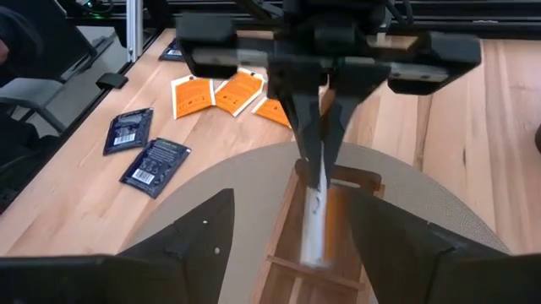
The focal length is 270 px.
> Tell me the distance between the camera and the spot at pixel <283, 45>. [inches]
The depth is 6.4 inches.
> From where this photo was taken, how far away is the spot at pixel <121, 18>? [inches]
That's 23.1 inches.
> camera distance: the spot at pixel <438, 184> less than the spot at pixel <500, 65>? Return a boolean.
True
> Q: distance between the spot at pixel <473, 187> and the spot at pixel <80, 115>? [inches]
Around 21.4 inches.
> Tell me the distance from the viewpoint to the spot at pixel <80, 115>. [inches]
17.5 inches or so.
